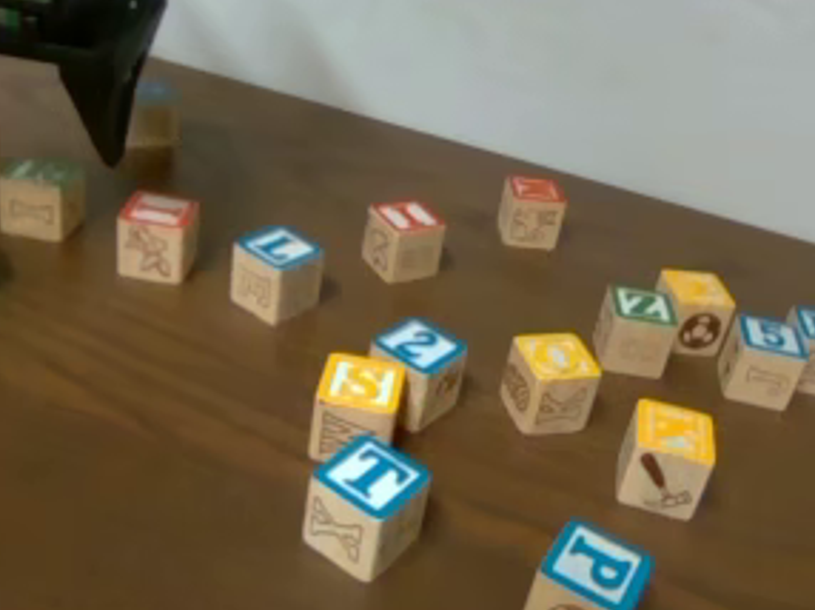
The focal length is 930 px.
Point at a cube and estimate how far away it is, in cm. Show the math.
Location: (414, 343)
Edge pixels: (405, 319), (445, 411)
Apparent size = √((445 - 405)² + (411 - 319)²) = 100 px
Actual size ≈ 4.1 cm
Depth = focal length · actual size / apparent size = 930 · 4.1 / 100 = 38.1 cm
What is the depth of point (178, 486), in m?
0.328
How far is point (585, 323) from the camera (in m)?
0.470
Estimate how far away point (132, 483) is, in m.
0.324
